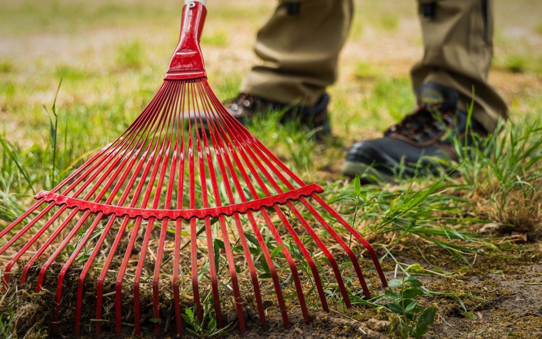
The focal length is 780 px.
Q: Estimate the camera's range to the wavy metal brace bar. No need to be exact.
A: Close to 85 centimetres.
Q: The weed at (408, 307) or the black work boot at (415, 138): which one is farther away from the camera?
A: Farther: the black work boot
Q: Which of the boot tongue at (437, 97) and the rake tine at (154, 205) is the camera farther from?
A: The boot tongue is further.
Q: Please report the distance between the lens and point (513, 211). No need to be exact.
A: The depth is 98 centimetres.
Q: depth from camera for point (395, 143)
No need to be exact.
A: Estimated at 119 centimetres.
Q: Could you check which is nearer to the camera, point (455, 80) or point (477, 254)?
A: Point (477, 254), it seems.
